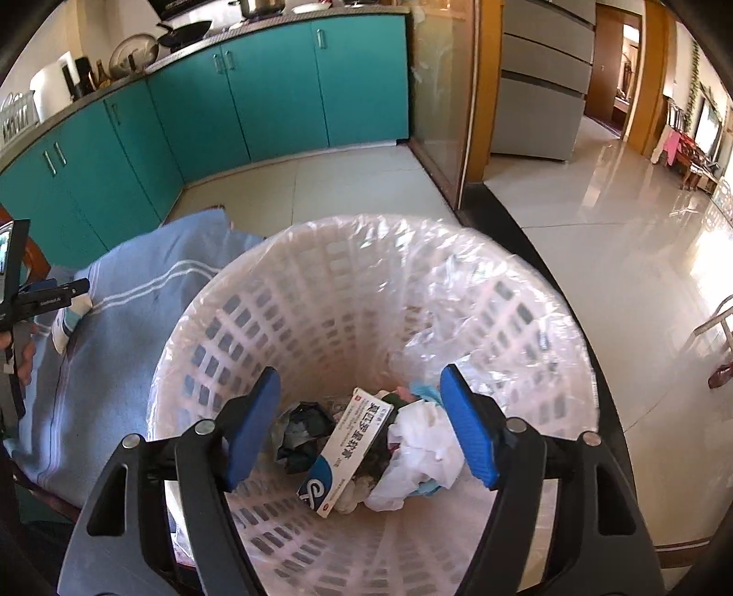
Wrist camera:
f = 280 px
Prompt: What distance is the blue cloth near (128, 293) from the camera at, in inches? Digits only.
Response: 10.4

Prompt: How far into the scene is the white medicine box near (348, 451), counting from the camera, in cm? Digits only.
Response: 23.3

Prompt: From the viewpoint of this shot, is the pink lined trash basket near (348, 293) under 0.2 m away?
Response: No

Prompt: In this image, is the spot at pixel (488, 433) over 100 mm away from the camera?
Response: No

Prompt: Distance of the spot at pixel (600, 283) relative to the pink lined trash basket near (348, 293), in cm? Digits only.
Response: 100.9

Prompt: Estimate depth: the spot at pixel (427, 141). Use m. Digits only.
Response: 1.119

